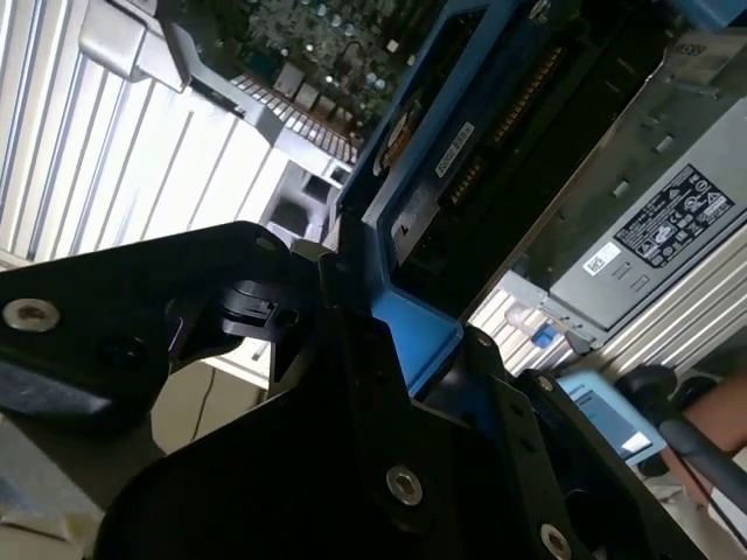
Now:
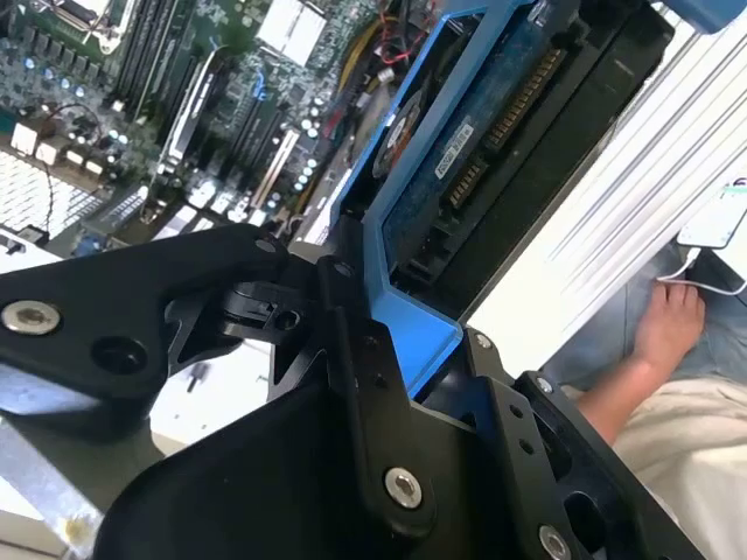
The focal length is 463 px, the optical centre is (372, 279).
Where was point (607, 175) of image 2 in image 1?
out of view
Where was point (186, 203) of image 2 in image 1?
hidden
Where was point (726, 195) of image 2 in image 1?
out of view
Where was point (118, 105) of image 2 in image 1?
[394, 43]
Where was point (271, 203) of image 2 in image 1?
hidden
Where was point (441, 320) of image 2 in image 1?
moved
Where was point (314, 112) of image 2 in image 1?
hidden
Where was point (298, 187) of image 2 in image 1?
hidden
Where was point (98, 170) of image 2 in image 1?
[347, 116]
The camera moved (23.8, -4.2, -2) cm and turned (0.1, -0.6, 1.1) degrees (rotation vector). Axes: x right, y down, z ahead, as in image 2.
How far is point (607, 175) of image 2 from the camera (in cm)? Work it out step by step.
Same point in image 1: out of view, so can't triangulate
Depth ≈ 46.7 cm
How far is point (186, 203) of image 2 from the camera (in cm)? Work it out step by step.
Same point in image 1: hidden, so can't triangulate
Depth ≈ 46.3 cm
